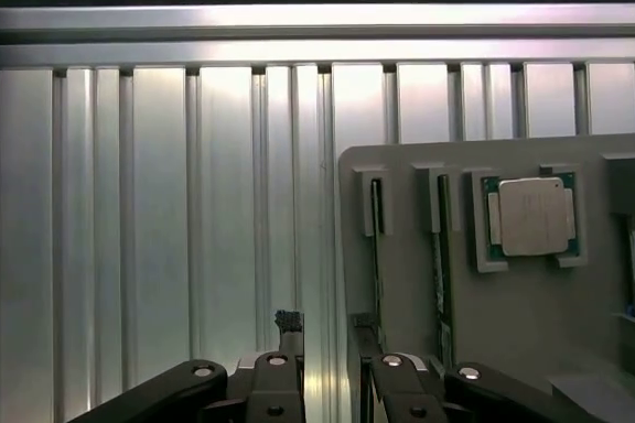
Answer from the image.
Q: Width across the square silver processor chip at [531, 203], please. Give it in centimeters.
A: Best guess: 3.7cm.
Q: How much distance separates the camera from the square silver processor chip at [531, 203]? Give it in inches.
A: Looks like 9.5in.
